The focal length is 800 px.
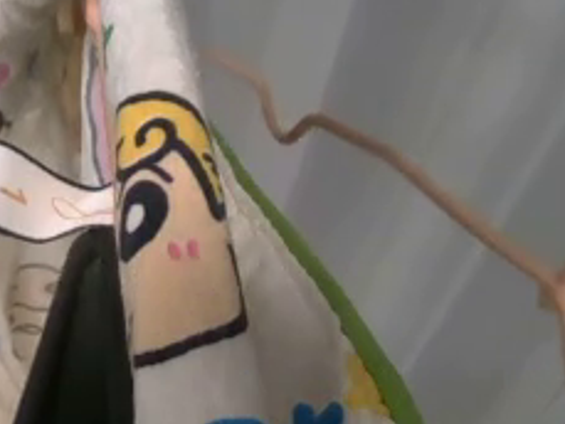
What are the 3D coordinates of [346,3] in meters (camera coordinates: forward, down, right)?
(0.762, -0.185, 0.050)

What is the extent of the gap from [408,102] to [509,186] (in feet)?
0.433

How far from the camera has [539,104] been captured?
0.794m

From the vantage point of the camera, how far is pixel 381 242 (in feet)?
3.085

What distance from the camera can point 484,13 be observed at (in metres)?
0.747

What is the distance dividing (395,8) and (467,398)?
0.518 meters

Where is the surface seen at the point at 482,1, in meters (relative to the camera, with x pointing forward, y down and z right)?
(0.741, -0.174, 0.156)

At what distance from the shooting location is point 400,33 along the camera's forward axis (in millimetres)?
771

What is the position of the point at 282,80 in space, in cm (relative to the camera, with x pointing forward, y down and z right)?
(83.0, -13.0, -0.6)

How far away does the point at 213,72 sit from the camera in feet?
2.756

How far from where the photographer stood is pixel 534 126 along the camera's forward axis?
2.656ft

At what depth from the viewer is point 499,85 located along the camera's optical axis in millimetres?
788

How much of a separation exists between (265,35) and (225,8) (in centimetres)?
4.6

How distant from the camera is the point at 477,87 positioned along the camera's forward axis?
2.604 feet

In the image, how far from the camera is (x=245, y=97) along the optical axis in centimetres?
84.6
